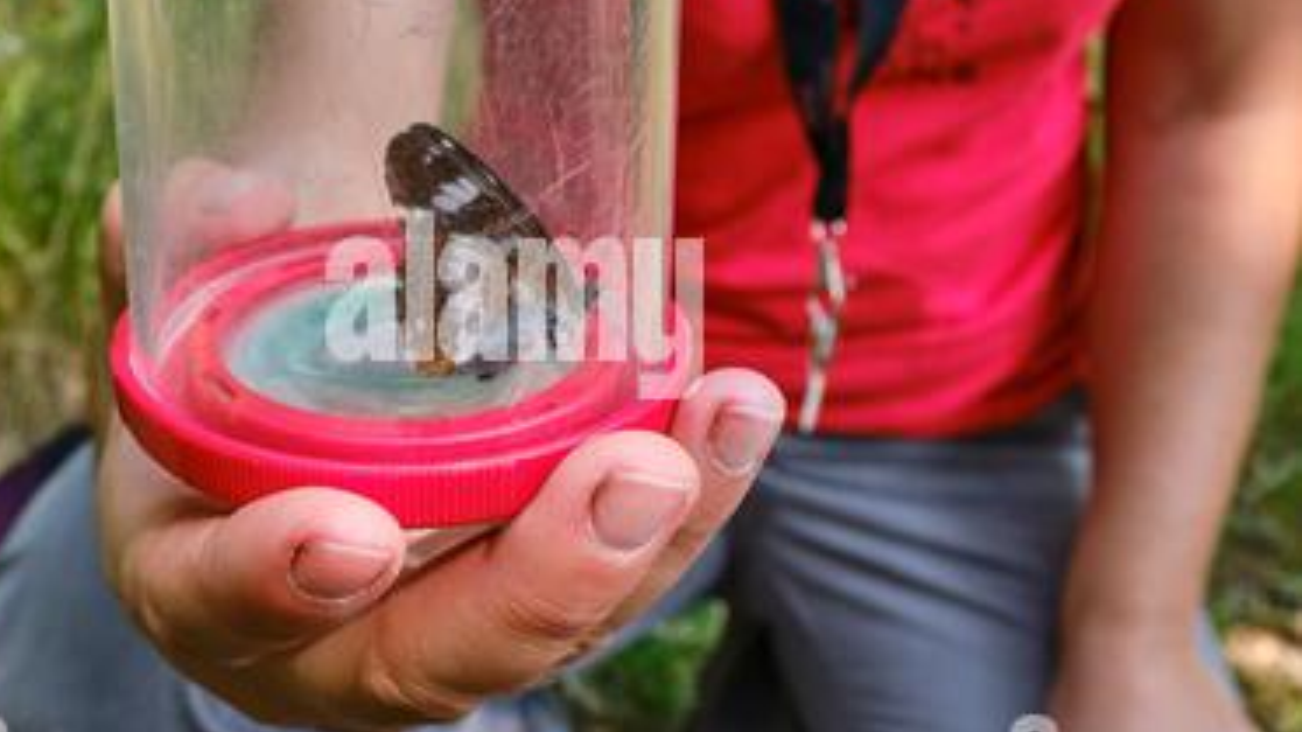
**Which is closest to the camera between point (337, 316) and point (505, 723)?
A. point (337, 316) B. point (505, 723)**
A.

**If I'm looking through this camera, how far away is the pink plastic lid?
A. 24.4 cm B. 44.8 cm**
B.

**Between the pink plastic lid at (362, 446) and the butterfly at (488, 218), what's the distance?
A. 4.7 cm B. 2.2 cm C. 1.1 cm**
A.

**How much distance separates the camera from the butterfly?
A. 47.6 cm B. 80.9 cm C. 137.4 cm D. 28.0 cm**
A.

